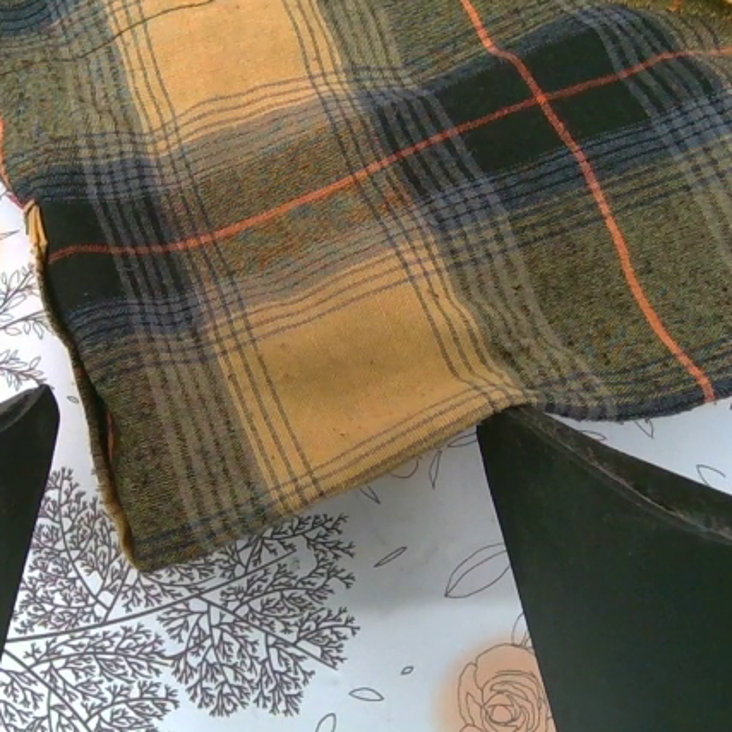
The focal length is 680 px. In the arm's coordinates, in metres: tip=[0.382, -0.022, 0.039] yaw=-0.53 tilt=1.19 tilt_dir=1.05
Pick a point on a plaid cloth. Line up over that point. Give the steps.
Plaid cloth: pixel (379, 187)
Going straight down, the gripper lands at: (266, 409)
Gap right in the image ≈ 0.027 m
Gap up in the image ≈ 0.053 m
Image right, in the arm's axes = (cos(yaw), sin(yaw)) = (cos(-0.53), sin(-0.53)) = (0.863, -0.506)
Image up, in the arm's axes = (-sin(yaw), cos(yaw)) = (0.506, 0.863)
Move = gap right × image right + gap up × image up = 0.027 × (0.863, -0.506) + 0.053 × (0.506, 0.863) = (0.050, 0.032) m
New position = tip + move = (0.382, -0.022) + (0.050, 0.032) = (0.432, 0.010) m
Distance to move = √(0.050² + 0.032²) = 0.059 m
Lined up before the move (within 0.02 m)? 0.059 ≥ 0.02, so no
